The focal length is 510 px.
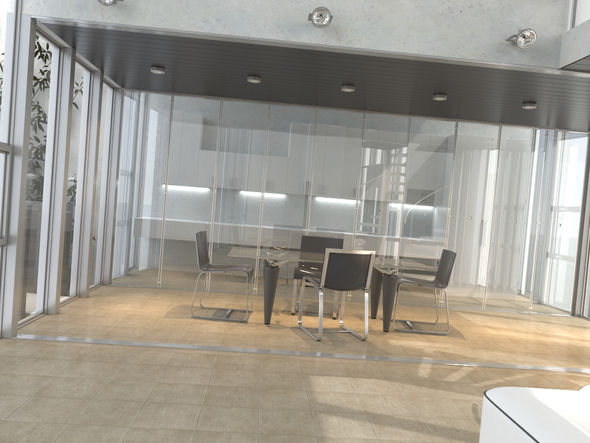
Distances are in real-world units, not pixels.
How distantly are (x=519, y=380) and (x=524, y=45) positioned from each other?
281cm

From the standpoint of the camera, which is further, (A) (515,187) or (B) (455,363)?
(A) (515,187)

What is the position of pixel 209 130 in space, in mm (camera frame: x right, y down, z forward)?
(-1186, -1265, 7080)

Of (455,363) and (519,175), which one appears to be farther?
(519,175)

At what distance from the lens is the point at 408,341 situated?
5.30m

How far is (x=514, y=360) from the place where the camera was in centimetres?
487

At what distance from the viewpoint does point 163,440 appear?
2738mm

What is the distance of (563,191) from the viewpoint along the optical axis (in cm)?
741

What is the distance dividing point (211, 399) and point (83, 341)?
1.62 meters

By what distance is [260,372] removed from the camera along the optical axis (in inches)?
156

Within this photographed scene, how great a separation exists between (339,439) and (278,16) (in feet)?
10.9

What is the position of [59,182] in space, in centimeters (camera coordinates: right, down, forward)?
(-238, -39, 517)

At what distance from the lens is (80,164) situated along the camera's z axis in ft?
19.5

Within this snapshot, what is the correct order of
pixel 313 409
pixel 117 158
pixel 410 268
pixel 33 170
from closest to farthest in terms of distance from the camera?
pixel 313 409 < pixel 33 170 < pixel 410 268 < pixel 117 158

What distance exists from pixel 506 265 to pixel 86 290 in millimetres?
5715

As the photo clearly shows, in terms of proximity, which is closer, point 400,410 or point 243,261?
point 400,410

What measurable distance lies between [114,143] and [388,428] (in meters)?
5.42

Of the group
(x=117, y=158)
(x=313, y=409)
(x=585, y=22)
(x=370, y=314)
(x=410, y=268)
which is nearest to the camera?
(x=313, y=409)

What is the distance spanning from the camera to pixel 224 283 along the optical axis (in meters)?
7.17

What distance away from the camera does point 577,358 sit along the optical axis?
5145 millimetres

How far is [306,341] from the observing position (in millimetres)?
4958

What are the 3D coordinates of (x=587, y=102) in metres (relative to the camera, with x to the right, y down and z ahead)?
(3.24, -1.31, 5.66)

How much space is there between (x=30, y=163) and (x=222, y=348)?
243 centimetres
